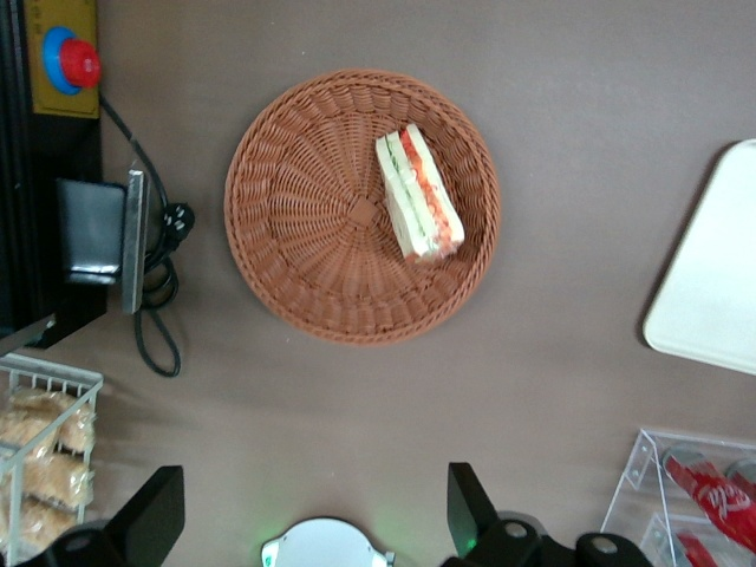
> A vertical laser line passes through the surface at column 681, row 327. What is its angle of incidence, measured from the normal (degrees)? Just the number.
1
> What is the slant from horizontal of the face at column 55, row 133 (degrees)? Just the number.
88
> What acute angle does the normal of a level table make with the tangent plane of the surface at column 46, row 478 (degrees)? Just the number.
87
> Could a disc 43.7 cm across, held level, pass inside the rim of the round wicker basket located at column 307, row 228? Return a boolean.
false
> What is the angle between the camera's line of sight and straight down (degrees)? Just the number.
16
